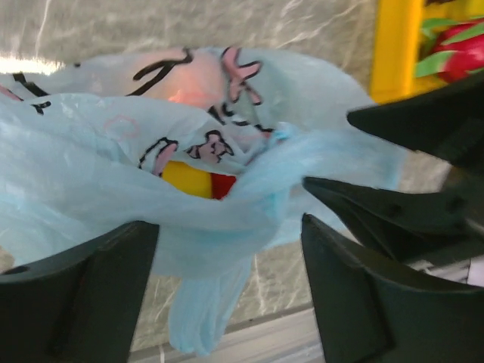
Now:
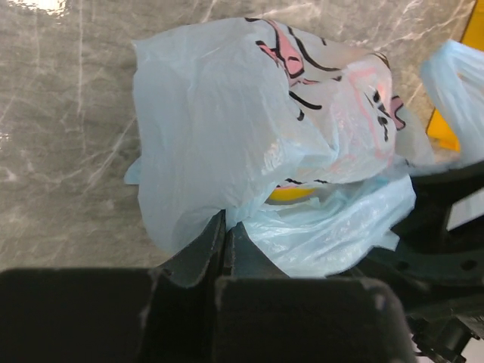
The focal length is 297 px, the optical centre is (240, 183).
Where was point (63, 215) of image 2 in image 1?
out of view
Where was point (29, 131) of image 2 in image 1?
out of view
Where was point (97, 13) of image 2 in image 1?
out of view
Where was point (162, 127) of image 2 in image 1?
out of view
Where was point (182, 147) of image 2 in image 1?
out of view
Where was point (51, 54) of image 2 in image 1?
out of view
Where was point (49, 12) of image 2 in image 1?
out of view
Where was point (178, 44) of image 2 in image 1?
out of view
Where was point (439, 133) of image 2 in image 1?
hidden
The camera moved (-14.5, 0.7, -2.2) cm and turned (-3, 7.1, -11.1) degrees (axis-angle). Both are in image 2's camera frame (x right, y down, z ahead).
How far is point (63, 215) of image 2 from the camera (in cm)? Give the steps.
Same point in image 1: out of view, so can't triangulate
Depth ≈ 21.3 cm
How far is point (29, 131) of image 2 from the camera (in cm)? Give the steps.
Same point in image 1: out of view, so can't triangulate
Depth ≈ 18.5 cm
